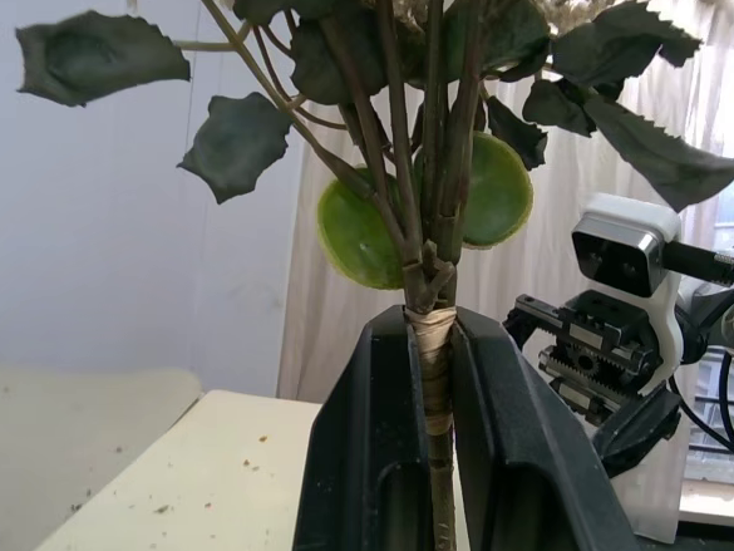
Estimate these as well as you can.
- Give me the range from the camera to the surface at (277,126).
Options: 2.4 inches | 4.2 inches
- 4.2 inches
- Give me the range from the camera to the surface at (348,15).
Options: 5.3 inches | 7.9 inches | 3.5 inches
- 3.5 inches
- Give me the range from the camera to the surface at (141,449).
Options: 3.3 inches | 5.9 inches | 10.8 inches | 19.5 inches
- 19.5 inches
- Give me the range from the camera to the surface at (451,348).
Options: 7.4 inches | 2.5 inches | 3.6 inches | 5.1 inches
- 3.6 inches
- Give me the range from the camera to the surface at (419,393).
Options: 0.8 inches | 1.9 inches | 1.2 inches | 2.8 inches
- 2.8 inches
